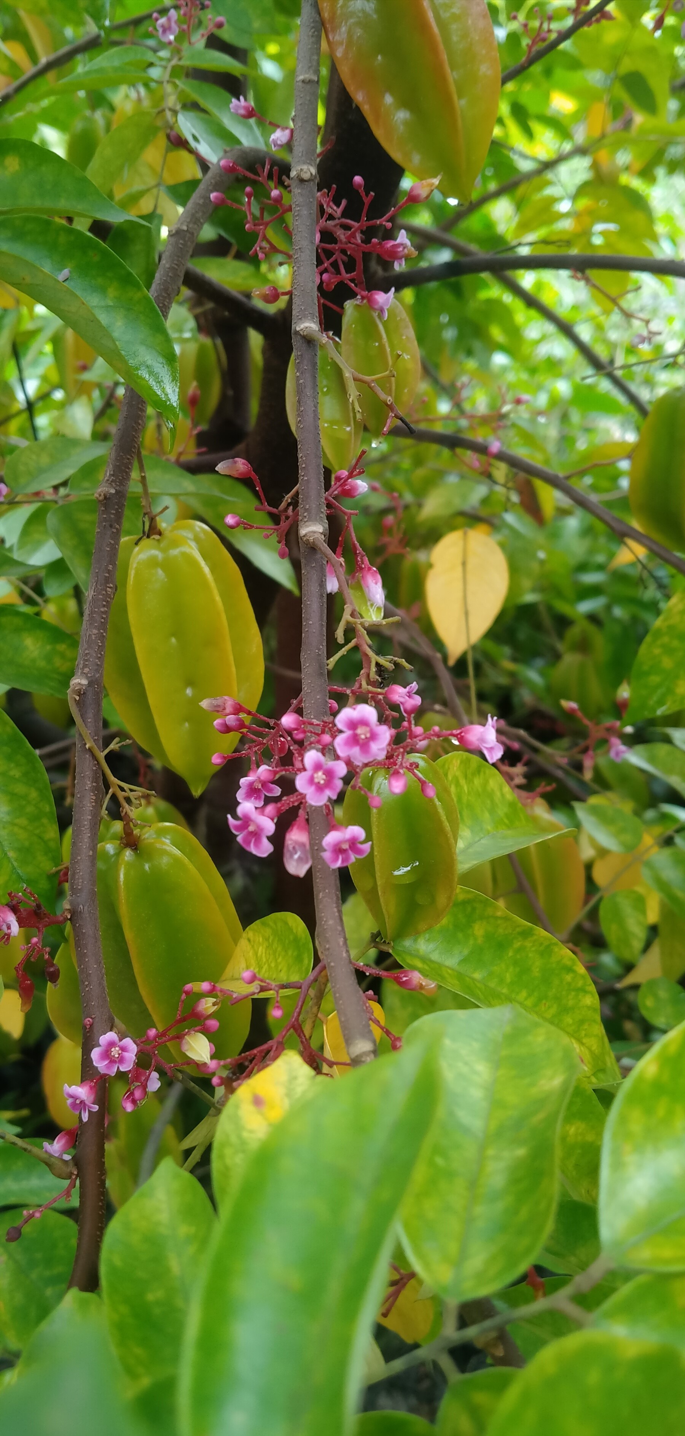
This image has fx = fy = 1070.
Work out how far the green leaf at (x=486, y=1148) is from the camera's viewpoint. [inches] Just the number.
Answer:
9.4
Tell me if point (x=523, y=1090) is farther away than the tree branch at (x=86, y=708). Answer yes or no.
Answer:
No
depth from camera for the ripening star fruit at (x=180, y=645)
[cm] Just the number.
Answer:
39.8
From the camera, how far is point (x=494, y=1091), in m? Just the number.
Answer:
0.244
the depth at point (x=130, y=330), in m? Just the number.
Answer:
0.331
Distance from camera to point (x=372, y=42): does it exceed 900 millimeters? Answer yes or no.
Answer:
No
